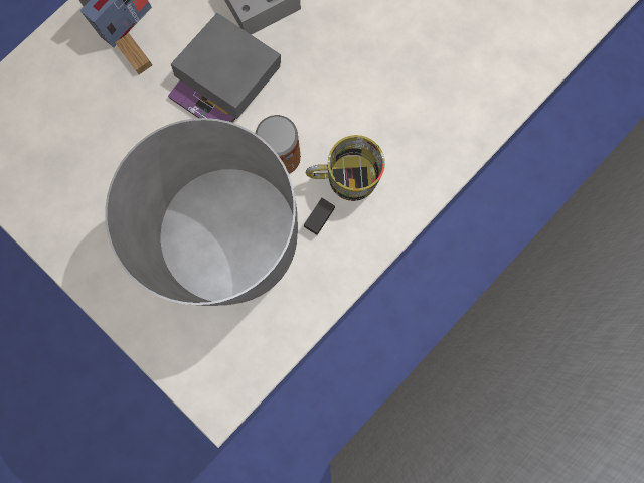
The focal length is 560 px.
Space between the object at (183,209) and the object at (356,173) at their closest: 1.7 in
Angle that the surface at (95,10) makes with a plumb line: 89°
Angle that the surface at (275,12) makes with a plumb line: 0°
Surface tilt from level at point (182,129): 90°
